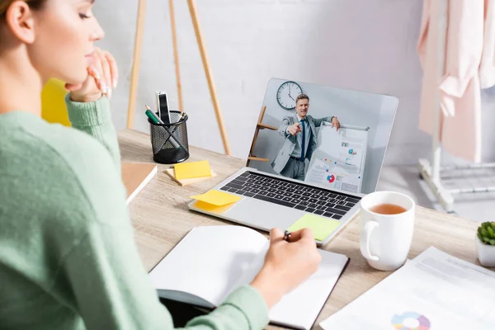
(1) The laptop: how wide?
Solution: 0.27 m.
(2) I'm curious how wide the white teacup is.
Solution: 0.08 m.
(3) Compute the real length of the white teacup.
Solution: 0.12 m.
